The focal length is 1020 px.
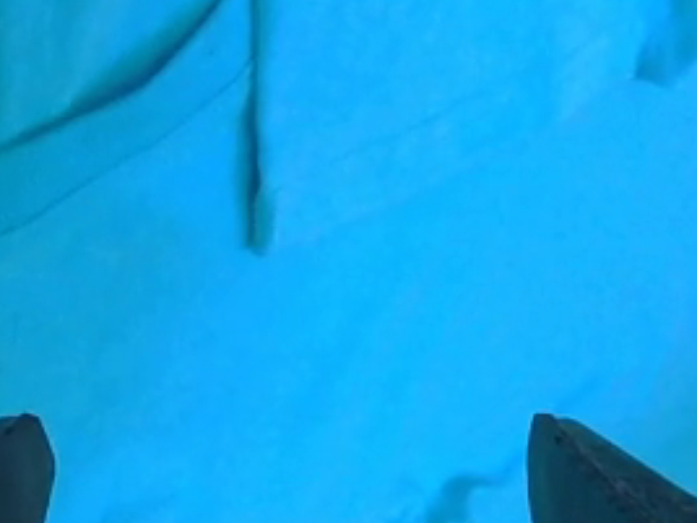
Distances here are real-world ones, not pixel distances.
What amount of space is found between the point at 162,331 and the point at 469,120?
10.2 cm

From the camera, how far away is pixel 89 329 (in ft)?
0.76

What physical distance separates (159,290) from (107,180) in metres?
0.03

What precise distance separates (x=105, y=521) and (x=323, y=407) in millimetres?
73

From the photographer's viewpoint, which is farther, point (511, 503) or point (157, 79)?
point (511, 503)

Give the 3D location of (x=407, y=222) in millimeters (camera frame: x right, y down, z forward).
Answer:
(16, -11, 288)

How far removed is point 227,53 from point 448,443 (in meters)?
0.18

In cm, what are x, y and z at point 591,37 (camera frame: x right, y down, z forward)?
(7.1, -6.5, 30.1)

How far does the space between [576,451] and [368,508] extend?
8.87 inches

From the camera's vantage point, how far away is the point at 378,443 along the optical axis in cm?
32.7

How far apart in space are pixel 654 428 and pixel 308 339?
0.824 ft

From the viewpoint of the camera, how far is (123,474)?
0.26 meters

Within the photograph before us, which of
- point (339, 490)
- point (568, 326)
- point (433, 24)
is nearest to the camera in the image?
point (433, 24)

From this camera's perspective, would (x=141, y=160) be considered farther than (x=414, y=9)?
No

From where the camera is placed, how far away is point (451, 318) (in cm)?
32.3

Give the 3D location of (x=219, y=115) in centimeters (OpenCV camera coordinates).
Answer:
(-2.9, -3.2, 22.7)

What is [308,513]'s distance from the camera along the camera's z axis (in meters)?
0.32

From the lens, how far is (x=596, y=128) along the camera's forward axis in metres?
0.33

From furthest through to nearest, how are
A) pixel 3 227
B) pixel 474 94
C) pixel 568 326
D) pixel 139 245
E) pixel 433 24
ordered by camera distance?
pixel 568 326 > pixel 474 94 > pixel 433 24 > pixel 139 245 > pixel 3 227

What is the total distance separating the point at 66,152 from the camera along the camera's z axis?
0.20 m

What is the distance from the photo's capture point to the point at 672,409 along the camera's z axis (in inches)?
18.76

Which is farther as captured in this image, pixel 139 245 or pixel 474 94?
pixel 474 94

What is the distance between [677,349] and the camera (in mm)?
448
